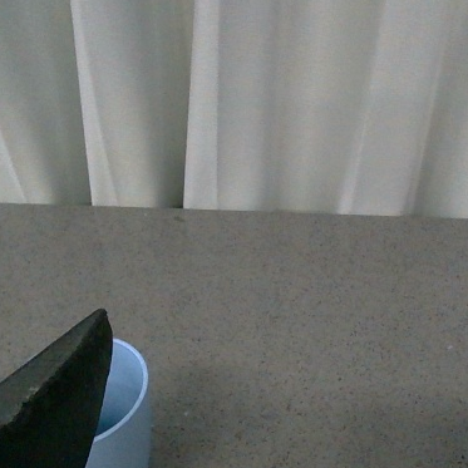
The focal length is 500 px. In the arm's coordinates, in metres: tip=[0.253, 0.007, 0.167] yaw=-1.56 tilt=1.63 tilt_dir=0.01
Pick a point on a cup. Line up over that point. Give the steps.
Cup: at (119, 429)
Spot straight below the gripper: below the picture
Offset right in the picture: about -0.085 m
Offset up in the picture: about 0.109 m
Picture right, in the arm's axes = (cos(yaw), sin(yaw)) = (cos(-1.56), sin(-1.56)) = (0.011, -1.000)
Picture up, in the arm's axes = (-sin(yaw), cos(yaw)) = (1.000, 0.011)
Move = offset right * picture right + offset up * picture up = -0.085 * (0.011, -1.000) + 0.109 * (1.000, 0.011) = (0.108, 0.086) m
Target = tip + move = (0.253, 0.007) + (0.108, 0.086) = (0.361, 0.093) m
Distance to move = sqrt(0.108^2 + 0.086^2) = 0.138 m
Lined up already (within 0.02 m)? 0.138 >= 0.02, so no
